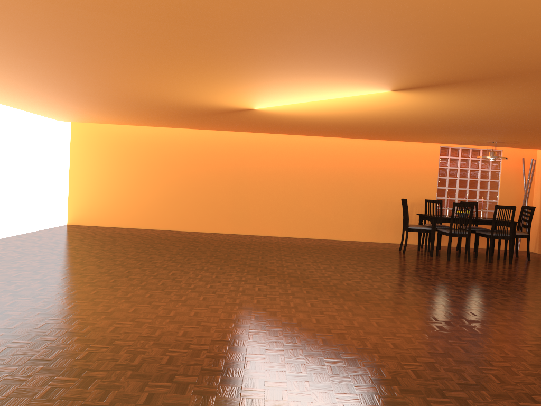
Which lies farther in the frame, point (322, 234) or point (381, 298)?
point (322, 234)

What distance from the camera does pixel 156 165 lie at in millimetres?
8029

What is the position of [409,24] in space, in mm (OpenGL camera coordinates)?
(651, 840, -2200)

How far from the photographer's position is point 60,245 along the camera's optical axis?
580 cm

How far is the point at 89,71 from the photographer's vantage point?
12.0 ft

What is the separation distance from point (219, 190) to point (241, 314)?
4.93 metres

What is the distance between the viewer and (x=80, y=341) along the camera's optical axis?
8.49 ft

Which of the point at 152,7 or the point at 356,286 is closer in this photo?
the point at 152,7

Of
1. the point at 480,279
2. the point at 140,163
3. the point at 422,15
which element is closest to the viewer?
the point at 422,15

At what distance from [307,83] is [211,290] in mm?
1859

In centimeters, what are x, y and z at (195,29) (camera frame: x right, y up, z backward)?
(-40, 91, -246)

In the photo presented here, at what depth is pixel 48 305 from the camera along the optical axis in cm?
322

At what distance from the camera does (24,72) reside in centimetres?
383

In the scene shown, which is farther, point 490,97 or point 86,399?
point 490,97

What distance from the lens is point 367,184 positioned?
805cm

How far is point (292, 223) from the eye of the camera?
26.5 ft

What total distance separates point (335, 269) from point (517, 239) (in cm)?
358

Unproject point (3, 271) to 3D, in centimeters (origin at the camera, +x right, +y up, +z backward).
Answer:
(-239, -61, -419)

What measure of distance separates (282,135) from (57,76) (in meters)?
4.55

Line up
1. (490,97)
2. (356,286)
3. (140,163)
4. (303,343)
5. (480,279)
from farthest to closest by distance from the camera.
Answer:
(140,163)
(480,279)
(356,286)
(490,97)
(303,343)

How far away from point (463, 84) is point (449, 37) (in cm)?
111

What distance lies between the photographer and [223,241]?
276 inches

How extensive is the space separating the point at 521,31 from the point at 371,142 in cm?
583
